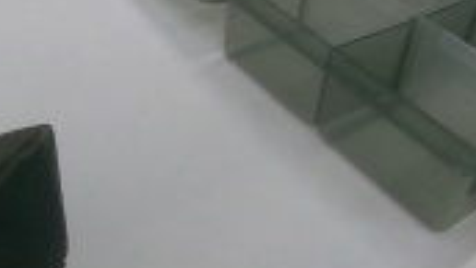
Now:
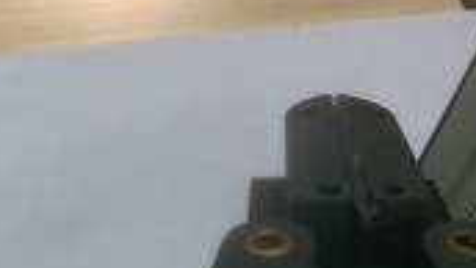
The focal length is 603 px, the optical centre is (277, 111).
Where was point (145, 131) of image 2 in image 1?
out of view
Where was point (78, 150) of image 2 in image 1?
out of view
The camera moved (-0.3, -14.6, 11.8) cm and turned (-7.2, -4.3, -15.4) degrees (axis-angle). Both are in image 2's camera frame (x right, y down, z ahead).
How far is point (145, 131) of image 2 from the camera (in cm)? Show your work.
Same point in image 1: out of view, so can't triangulate
Depth ≈ 19.5 cm
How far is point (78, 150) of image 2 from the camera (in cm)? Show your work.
Same point in image 1: out of view, so can't triangulate
Depth ≈ 18.4 cm
